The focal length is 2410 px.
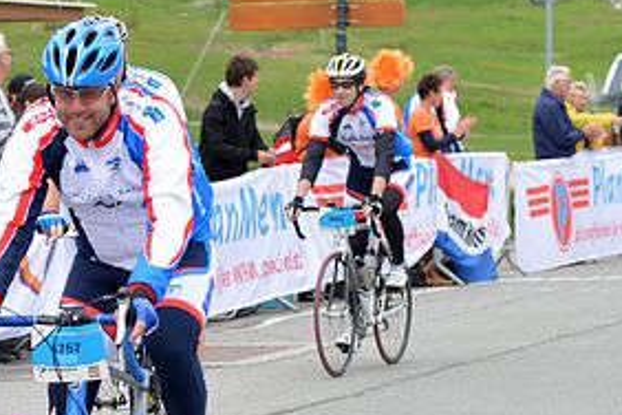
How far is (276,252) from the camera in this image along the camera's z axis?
19.9 m

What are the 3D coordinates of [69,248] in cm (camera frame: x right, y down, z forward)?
(-165, 28, 1647)

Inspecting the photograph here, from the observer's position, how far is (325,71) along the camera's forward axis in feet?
53.0

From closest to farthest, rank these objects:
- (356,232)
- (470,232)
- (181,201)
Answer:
(181,201), (356,232), (470,232)

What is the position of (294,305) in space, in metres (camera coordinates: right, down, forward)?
(-0.14, 0.83, 20.26)

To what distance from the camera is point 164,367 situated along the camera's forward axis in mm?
7134

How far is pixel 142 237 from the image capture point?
7.18m

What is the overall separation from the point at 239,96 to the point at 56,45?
12746 mm

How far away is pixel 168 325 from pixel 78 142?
627 millimetres

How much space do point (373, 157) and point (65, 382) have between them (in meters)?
8.94

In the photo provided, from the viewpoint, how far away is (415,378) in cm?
1475

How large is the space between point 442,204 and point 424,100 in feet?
3.89

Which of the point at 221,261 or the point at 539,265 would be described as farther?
the point at 539,265

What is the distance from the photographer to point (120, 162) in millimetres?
6902

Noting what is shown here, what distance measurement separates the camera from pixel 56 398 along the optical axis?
656cm

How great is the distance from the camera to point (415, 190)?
22.6 metres

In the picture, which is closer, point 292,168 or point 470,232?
point 292,168

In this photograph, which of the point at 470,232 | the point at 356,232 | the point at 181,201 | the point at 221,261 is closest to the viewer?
the point at 181,201

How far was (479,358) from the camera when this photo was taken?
15.9 m

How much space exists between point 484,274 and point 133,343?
17500 millimetres

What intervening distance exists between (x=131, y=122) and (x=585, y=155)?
20.0 metres

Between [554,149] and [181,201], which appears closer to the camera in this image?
[181,201]

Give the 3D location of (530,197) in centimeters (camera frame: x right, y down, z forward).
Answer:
(228, -10, 2507)
